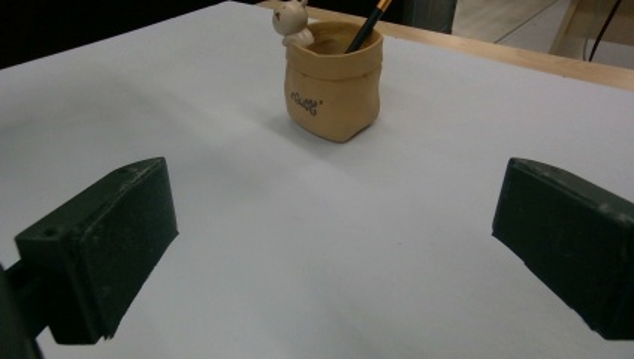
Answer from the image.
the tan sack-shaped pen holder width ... 74 millimeters
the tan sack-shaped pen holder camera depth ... 240 millimeters
